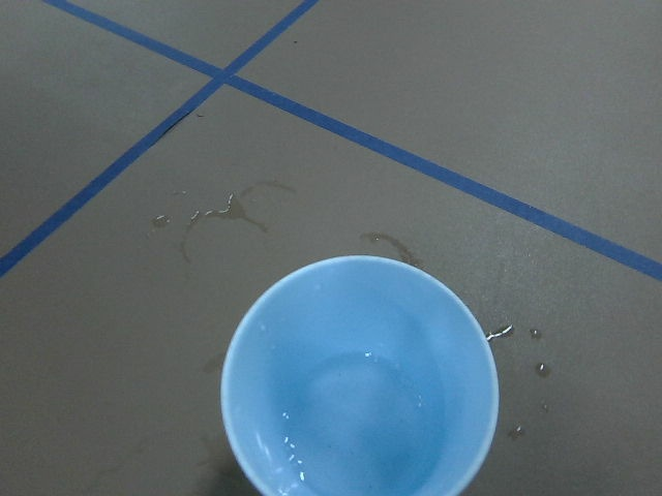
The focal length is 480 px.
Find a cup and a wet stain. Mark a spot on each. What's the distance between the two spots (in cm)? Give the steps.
Cup: at (359, 388), depth ≈ 20.5 cm
Wet stain: at (405, 253), depth ≈ 25.0 cm
Gap across the image ≈ 6.3 cm
Depth gap = 25.0 - 20.5 = 4.5 cm
Straight-line distance = √(gap across the image² + depth gap²) = √(6.3² + 4.5²) = 7.7 cm
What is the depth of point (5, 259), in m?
0.256
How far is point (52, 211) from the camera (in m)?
0.273
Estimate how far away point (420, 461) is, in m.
0.186
